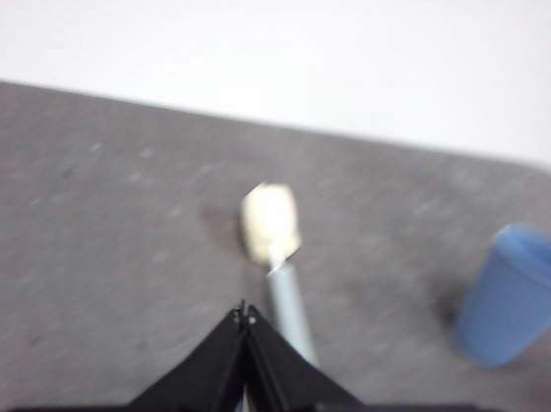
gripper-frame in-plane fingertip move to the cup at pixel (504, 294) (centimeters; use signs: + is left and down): (-22.5, 11.6)
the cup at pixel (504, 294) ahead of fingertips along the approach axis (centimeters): 22.8
